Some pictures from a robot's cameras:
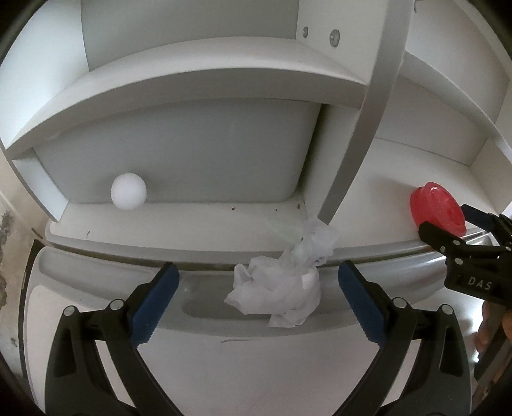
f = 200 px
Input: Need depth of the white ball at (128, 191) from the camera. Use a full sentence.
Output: From the lens, the white ball at (128, 191) is about 10.2 centimetres away.
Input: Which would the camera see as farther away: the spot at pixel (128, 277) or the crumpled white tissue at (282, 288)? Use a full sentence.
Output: When the spot at pixel (128, 277) and the crumpled white tissue at (282, 288) are compared by camera distance, the farther is the spot at pixel (128, 277).
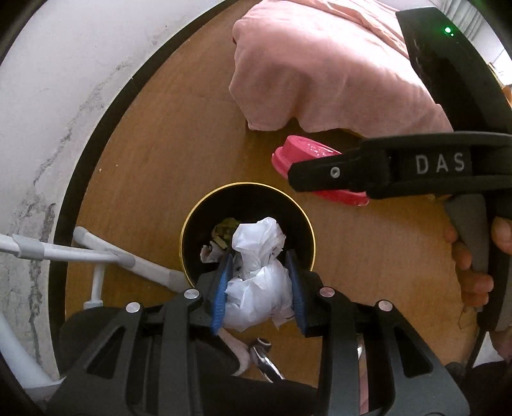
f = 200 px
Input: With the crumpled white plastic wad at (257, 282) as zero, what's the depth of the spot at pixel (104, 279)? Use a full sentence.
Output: The spot at pixel (104, 279) sits deeper in the scene than the crumpled white plastic wad at (257, 282), by 39.6 centimetres.
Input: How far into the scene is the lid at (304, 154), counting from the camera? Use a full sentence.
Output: Looking through the camera, the lid at (304, 154) is about 10.0 centimetres away.
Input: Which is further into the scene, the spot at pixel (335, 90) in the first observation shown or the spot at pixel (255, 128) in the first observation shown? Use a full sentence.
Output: Of the spot at pixel (335, 90) in the first observation shown and the spot at pixel (255, 128) in the first observation shown, the one sitting further away is the spot at pixel (255, 128) in the first observation shown.
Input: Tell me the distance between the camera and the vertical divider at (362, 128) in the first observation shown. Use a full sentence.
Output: Relative to the camera, the vertical divider at (362, 128) in the first observation shown sits at a depth of 7.2 centimetres.
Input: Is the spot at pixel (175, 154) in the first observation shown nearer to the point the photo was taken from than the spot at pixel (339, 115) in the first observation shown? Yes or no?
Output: No.
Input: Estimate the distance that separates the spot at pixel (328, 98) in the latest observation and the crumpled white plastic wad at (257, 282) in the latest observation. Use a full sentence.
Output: The spot at pixel (328, 98) in the latest observation and the crumpled white plastic wad at (257, 282) in the latest observation are 39.8 centimetres apart.
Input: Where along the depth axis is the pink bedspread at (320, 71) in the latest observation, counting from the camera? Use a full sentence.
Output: The distance between the lens and the pink bedspread at (320, 71) in the latest observation is 29.1 centimetres.
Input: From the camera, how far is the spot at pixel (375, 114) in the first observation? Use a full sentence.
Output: The spot at pixel (375, 114) in the first observation appears at a camera distance of 6.6 centimetres.
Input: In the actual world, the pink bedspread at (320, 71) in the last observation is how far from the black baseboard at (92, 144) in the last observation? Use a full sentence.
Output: The straight-line distance between the pink bedspread at (320, 71) in the last observation and the black baseboard at (92, 144) in the last observation is 81.9 centimetres.
